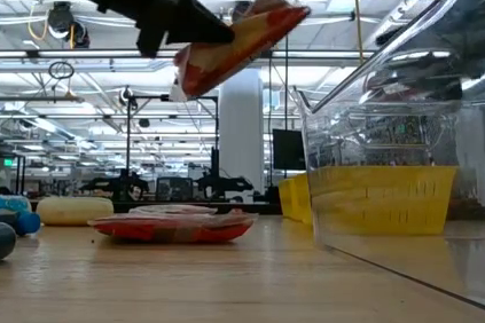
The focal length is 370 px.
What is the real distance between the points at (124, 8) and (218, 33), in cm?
10.4
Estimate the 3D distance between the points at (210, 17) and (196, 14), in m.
0.016
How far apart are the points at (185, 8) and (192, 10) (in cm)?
1.8
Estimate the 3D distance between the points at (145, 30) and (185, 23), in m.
0.088
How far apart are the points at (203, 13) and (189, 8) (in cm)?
1.7
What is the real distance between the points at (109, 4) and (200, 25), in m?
0.096
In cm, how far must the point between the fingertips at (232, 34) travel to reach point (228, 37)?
0.7
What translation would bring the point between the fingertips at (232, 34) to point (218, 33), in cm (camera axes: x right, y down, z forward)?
-1.6, 0.2, -1.0
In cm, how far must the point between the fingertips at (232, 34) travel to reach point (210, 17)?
3.8
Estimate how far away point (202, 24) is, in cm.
40.6
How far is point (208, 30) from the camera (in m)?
0.411
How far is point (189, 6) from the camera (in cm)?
38.6
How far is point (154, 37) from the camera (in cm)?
33.3
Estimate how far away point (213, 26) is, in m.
0.410
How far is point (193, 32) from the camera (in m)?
0.409
